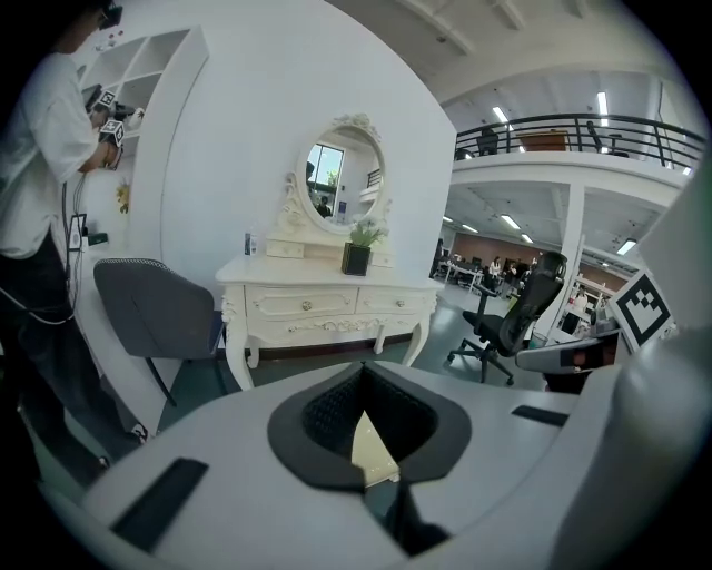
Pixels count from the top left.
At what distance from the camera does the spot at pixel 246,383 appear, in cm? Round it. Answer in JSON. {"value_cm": 60}
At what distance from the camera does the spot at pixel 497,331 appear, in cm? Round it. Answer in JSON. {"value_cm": 107}
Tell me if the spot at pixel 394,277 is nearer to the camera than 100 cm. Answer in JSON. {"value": true}
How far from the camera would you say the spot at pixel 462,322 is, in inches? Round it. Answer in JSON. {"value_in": 89}
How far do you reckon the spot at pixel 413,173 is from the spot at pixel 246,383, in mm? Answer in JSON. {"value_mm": 1587}
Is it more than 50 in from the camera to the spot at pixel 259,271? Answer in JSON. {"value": false}
